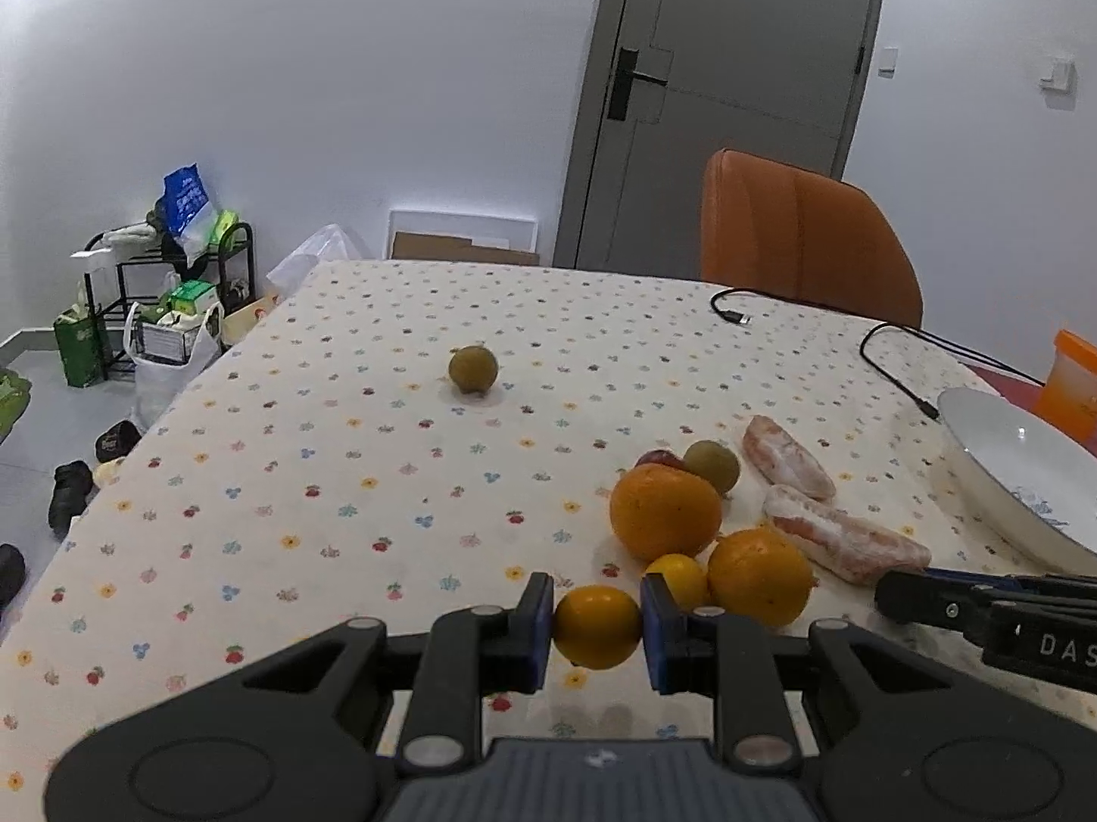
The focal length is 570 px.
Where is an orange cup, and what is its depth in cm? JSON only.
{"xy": [1079, 383], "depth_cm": 43.3}
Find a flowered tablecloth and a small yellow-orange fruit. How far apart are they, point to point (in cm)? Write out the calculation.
Flowered tablecloth: at (341, 493), depth: about 22.4 cm
Small yellow-orange fruit: at (597, 641), depth: about 12.6 cm
Gap across the image: about 11.4 cm
Depth gap = 22.4 - 12.6 = 9.8 cm
Distance = sqrt(gap across the image^2 + depth gap^2) = sqrt(11.4^2 + 9.8^2) = 15.0 cm
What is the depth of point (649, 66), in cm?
137.7
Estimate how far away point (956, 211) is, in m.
1.122
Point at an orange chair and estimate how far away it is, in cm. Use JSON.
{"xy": [802, 235], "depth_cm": 75.3}
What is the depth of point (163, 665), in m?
0.135
